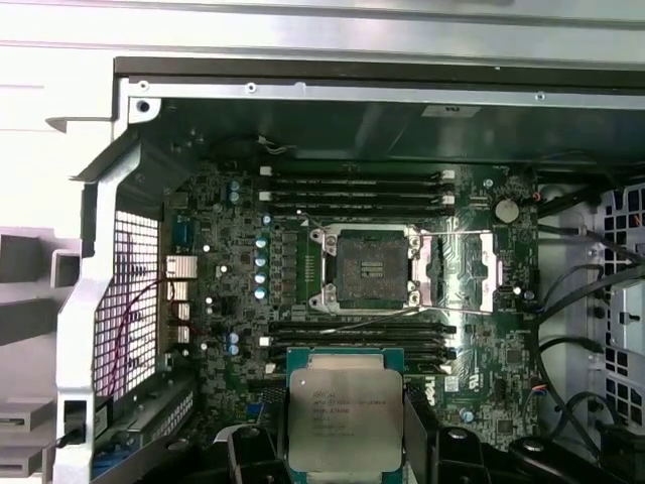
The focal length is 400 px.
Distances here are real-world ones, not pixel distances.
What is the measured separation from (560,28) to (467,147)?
0.186m

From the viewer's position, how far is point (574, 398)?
32.6cm

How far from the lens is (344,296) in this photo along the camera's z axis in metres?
0.329

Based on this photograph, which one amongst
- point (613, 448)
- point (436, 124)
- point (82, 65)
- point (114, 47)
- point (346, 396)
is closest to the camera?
point (346, 396)

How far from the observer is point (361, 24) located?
363mm

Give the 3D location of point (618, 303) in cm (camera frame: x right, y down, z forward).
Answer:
(21.7, 4.1, 28.8)

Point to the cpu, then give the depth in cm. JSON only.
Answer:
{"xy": [346, 418], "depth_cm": 14.8}

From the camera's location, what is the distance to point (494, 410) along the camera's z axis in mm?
333

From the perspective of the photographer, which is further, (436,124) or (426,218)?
(426,218)

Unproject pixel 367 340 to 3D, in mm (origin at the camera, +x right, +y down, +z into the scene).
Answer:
(38, 77, 328)

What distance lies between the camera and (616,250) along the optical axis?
329 mm

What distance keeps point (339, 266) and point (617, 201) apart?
0.243 meters

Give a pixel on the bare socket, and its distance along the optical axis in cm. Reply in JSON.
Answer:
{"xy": [368, 267], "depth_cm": 33.2}

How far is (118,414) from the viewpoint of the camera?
0.228 metres

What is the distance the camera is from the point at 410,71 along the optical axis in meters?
0.186

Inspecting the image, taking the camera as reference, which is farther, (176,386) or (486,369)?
(486,369)

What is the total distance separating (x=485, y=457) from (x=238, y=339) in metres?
0.241

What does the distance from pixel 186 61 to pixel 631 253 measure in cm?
34.9

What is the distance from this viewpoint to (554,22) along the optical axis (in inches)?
14.47
